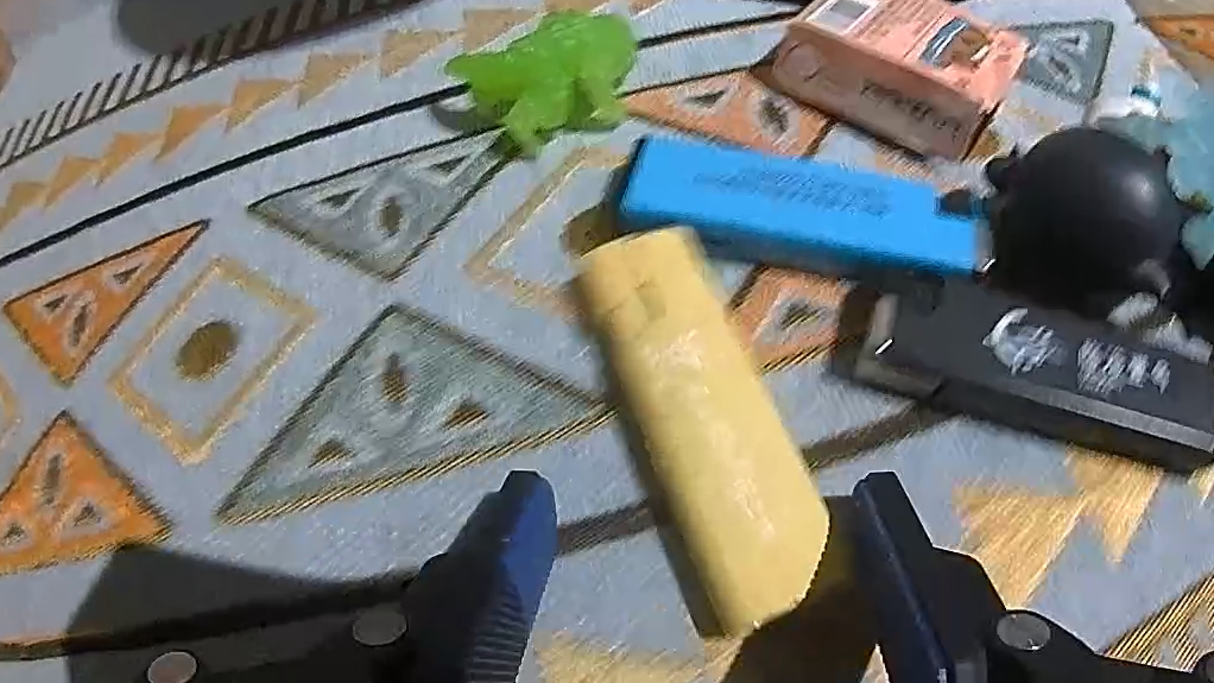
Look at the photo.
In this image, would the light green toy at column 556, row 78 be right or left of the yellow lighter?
left
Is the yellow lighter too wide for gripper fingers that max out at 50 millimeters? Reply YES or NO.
NO.
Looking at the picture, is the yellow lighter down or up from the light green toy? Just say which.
down
